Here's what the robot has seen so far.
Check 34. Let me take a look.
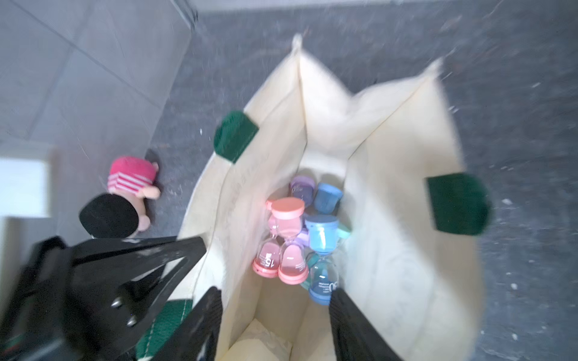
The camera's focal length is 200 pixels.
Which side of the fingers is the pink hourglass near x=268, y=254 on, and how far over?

0.7 inches to the left

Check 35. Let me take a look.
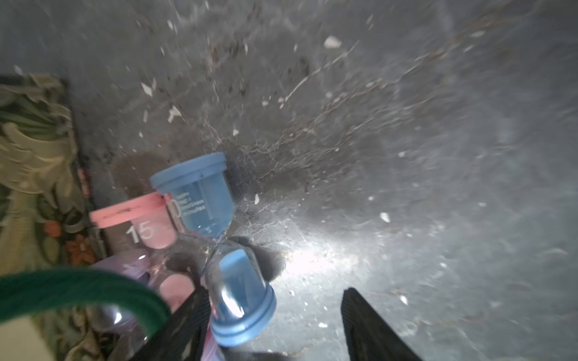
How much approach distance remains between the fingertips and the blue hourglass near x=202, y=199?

approx. 1.4 inches

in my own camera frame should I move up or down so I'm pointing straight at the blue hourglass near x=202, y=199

up

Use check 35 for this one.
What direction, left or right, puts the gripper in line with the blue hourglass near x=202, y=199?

left

